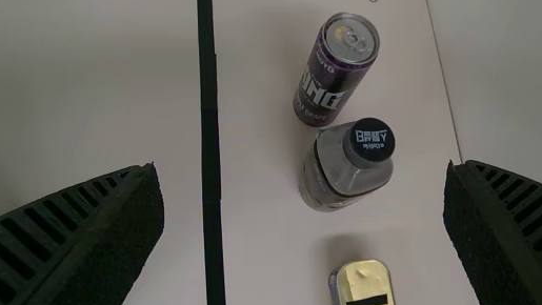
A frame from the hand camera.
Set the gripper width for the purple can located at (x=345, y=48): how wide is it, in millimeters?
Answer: Roughly 52 mm.
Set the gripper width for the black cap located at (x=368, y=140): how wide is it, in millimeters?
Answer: Roughly 42 mm.
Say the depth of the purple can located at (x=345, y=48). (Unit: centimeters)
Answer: Depth: 36.8 cm.
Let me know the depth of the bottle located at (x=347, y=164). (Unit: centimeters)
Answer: Roughly 34.3 cm.
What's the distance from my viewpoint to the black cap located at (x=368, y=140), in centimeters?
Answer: 33.0 cm, roughly.
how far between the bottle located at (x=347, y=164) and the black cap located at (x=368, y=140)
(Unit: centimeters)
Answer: They're about 2.9 cm apart.
